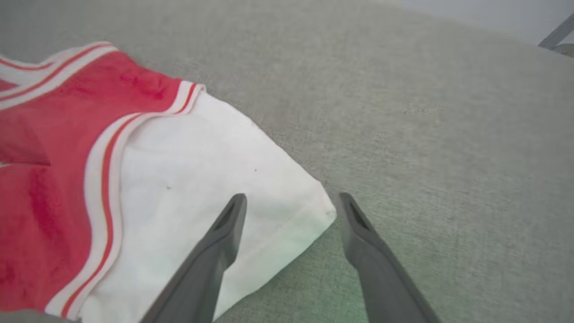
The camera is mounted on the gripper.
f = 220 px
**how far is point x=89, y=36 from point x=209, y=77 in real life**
about 133 mm

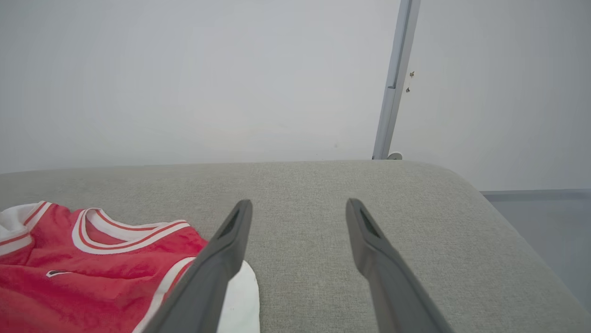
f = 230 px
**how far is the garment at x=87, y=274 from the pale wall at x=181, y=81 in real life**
about 420 mm

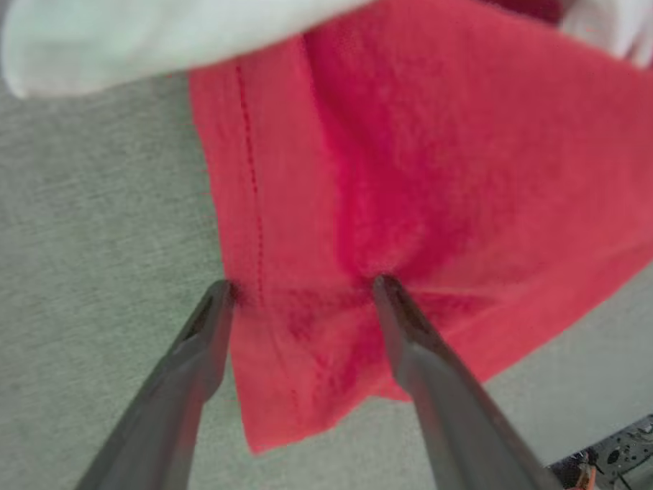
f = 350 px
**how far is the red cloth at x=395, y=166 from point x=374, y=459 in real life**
about 125 mm

